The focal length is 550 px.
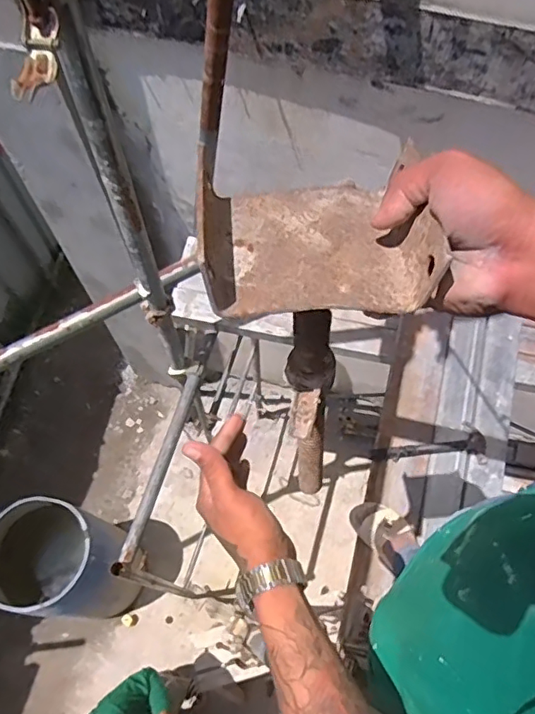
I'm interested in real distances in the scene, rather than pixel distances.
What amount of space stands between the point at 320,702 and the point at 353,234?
335 mm

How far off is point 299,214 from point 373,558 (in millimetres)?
1221

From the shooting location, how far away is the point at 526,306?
0.348 m

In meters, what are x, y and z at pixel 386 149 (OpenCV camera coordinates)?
(0.372, -0.634, 1.811)

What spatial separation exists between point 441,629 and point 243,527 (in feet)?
0.551

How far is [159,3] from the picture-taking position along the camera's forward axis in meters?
1.584

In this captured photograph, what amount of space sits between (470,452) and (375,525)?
0.364 meters

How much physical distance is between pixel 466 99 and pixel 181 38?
0.805m

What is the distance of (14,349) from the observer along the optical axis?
1.399 metres

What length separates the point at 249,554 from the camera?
1.417 ft

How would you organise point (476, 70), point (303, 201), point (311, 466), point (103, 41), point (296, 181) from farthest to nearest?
1. point (296, 181)
2. point (103, 41)
3. point (476, 70)
4. point (311, 466)
5. point (303, 201)

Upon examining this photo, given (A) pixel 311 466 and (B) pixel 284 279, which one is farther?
(A) pixel 311 466

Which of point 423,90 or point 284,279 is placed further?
point 423,90

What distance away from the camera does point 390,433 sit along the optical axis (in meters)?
1.558

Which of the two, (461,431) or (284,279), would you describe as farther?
(461,431)

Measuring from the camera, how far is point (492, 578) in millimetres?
341

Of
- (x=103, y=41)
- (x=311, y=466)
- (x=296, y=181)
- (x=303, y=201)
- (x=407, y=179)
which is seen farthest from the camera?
(x=296, y=181)

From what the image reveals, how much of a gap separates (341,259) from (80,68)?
63.8 cm

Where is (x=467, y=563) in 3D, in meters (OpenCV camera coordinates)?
(0.147, 0.153, 0.384)

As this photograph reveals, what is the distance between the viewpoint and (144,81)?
5.973 feet

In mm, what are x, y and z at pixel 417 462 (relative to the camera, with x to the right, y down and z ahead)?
(428, 307, 1529)

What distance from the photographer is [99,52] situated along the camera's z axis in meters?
1.773

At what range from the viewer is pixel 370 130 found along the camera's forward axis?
1764 mm
